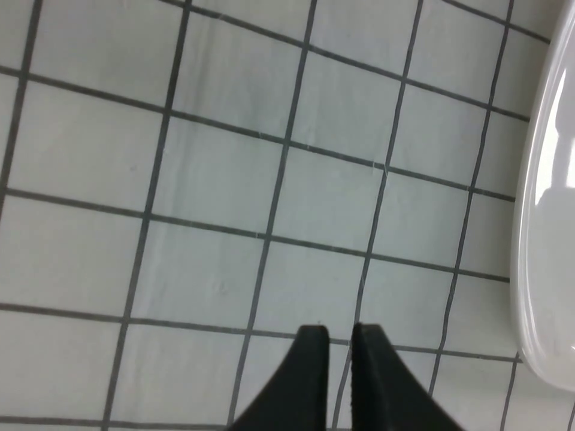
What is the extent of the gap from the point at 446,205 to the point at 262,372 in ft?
0.372

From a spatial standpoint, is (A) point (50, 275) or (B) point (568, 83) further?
(B) point (568, 83)

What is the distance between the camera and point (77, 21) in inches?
7.69

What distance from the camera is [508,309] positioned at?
26.8cm

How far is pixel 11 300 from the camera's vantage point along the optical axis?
19.5 cm

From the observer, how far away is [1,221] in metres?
0.192

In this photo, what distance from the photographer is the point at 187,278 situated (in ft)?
0.702

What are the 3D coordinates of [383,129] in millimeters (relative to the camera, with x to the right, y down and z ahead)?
(42, -38, 237)

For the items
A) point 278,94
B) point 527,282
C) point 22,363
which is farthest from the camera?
point 527,282

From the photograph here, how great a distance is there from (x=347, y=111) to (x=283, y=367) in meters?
0.156

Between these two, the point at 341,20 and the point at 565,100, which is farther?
the point at 565,100

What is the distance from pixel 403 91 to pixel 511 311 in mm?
116

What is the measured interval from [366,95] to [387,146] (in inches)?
0.95

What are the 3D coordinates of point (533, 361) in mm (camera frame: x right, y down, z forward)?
(121, 72, 259)

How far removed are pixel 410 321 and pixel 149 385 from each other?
0.118 meters

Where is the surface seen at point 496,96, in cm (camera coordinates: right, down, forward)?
(10.0, -5.7, 25.6)

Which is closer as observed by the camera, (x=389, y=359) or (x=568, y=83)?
(x=389, y=359)

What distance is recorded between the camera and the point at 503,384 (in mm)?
270

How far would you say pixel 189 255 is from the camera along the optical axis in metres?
0.214

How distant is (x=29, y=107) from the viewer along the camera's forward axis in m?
0.192

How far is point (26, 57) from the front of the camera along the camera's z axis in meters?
0.191

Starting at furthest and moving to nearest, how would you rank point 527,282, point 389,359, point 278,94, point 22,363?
1. point 527,282
2. point 278,94
3. point 22,363
4. point 389,359

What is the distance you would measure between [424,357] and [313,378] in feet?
0.586
